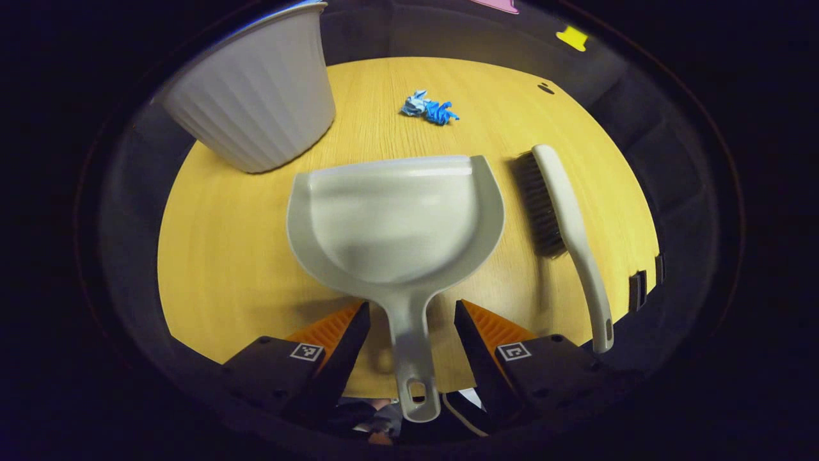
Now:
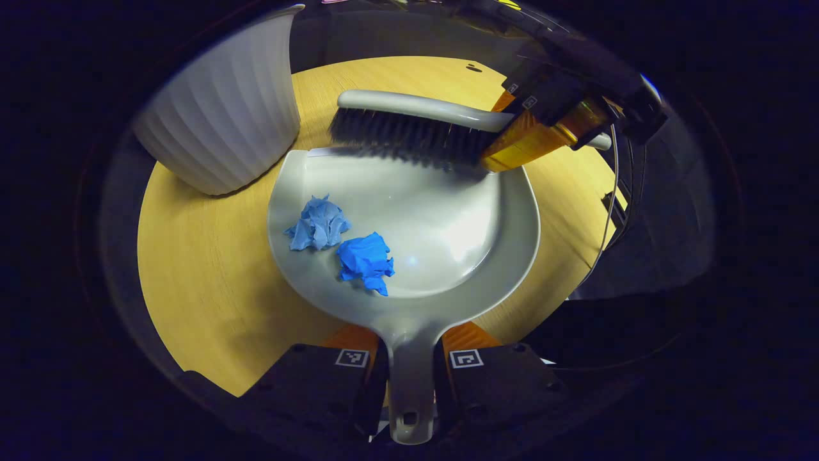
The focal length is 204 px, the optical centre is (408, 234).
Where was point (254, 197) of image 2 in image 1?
[284, 178]
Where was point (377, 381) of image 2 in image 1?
on the gripper
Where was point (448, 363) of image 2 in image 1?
on the gripper
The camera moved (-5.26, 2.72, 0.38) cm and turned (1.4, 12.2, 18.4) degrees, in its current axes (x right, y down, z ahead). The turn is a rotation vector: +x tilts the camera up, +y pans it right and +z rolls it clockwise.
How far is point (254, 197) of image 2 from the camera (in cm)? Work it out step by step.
Match in image 1: (284, 178)
Lens distortion: too large to triangulate
Depth ~ 17.2 cm
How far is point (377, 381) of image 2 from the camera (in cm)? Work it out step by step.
Match in image 1: it moves with the camera, so can't triangulate
Depth ~ 6.4 cm
